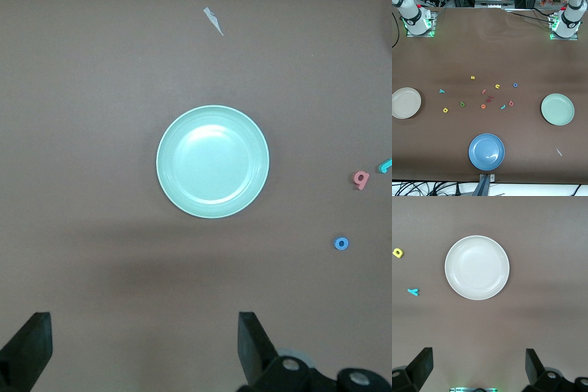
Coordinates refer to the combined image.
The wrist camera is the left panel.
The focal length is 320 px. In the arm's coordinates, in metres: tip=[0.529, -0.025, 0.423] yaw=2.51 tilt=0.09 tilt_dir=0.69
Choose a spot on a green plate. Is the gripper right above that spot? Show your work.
Green plate: at (212, 162)
Where the gripper would land: (165, 194)
Offset right in the picture ≈ 0.086 m
Offset up in the picture ≈ 0.055 m
Picture right, in the arm's axes = (cos(yaw), sin(yaw)) = (cos(2.51), sin(2.51)) = (-0.807, 0.590)
Picture up, in the arm's axes = (-sin(yaw), cos(yaw)) = (-0.590, -0.807)
Move = offset right × picture right + offset up × picture up = 0.086 × (-0.807, 0.590) + 0.055 × (-0.590, -0.807) = (-0.102, 0.006) m
New position = tip + move = (0.529, -0.025) + (-0.102, 0.006) = (0.427, -0.019) m
Length of the move = √((-0.102)² + 0.006²) = 0.102 m
Lined up (within 0.02 m)? 0.102 ≥ 0.02, so no
